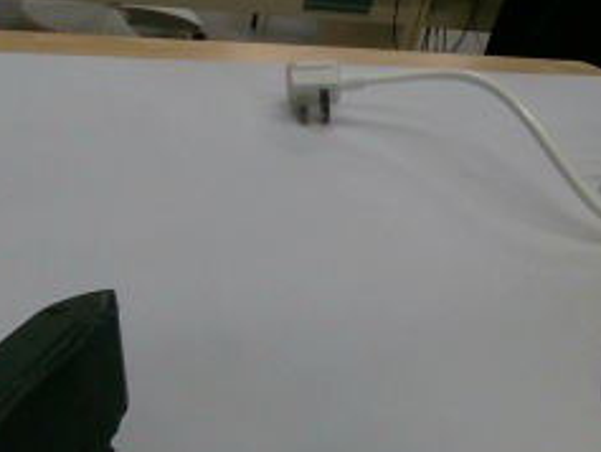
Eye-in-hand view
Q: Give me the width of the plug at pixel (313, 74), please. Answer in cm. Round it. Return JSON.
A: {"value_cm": 3}
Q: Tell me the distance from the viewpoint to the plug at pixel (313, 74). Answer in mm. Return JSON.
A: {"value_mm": 358}
